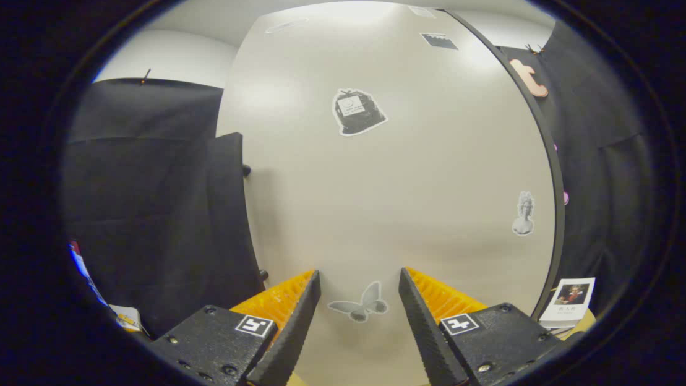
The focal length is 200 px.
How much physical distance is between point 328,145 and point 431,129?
9.4cm

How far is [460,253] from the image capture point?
146 millimetres

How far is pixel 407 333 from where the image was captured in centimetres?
14.8

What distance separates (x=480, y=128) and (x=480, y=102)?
38 millimetres

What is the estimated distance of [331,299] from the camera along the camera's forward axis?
16.1 cm

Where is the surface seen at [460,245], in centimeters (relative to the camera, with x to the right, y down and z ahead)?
(10.4, 5.3, 14.7)

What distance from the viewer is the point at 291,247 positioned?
0.169 m

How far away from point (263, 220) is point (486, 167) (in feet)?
0.713

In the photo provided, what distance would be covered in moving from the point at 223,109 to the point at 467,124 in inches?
10.74

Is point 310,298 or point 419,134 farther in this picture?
point 419,134

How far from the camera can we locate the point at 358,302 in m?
0.157

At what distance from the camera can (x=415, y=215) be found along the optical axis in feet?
0.506

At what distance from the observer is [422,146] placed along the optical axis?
0.513 ft

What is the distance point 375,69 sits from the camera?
16.6cm

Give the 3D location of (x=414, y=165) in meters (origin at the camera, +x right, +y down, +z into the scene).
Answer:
(0.060, -0.027, 0.157)

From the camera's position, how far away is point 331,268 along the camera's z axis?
16.3cm

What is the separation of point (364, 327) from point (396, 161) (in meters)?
0.186

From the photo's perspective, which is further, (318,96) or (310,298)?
(318,96)

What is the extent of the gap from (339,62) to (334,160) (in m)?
0.131

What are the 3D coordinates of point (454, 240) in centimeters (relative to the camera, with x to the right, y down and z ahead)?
(9.7, 4.8, 14.8)

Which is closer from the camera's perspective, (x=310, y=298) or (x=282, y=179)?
(x=310, y=298)
